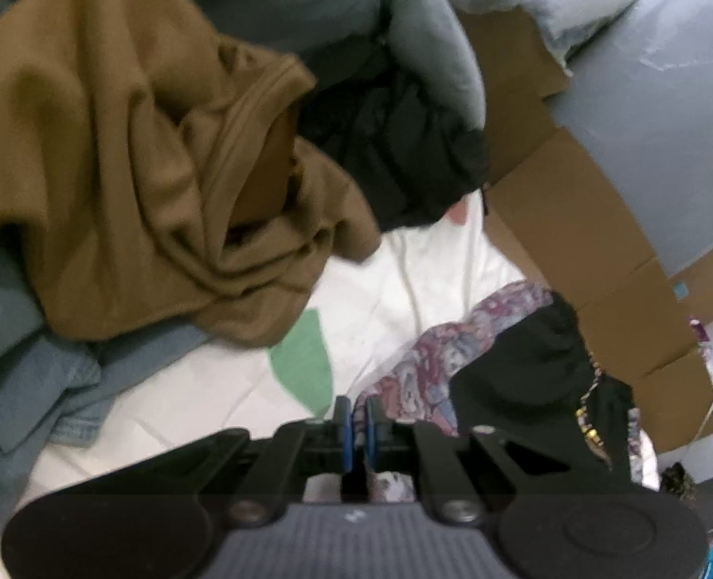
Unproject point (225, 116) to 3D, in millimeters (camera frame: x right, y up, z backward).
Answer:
(-74, 100, -181)

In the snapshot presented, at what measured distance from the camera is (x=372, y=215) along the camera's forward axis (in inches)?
14.12

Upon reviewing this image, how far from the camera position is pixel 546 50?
457 millimetres

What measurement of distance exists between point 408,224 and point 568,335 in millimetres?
312

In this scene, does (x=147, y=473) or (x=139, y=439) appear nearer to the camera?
(x=147, y=473)

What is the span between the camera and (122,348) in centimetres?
18.6

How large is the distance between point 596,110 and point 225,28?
62.3 centimetres

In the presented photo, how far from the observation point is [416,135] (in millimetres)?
360

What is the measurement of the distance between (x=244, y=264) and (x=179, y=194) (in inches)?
2.36

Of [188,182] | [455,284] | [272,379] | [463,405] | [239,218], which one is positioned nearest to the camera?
[188,182]

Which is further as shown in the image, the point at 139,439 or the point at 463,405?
the point at 463,405

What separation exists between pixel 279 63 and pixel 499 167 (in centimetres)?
57.8

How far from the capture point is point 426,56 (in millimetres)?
366

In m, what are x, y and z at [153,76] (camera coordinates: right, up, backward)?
(-0.101, 0.110, -0.138)

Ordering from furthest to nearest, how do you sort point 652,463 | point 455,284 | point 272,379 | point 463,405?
point 652,463
point 455,284
point 463,405
point 272,379

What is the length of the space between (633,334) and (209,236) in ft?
2.498

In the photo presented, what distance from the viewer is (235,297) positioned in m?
0.231

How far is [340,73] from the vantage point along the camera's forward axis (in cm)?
34.7

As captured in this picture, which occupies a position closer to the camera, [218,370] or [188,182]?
[188,182]

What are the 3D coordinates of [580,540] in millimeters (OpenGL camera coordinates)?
(37, -40, -40)

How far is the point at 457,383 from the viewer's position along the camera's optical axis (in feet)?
1.061

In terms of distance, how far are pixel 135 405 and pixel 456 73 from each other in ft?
1.516

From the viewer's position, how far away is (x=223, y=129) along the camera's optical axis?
0.580 feet
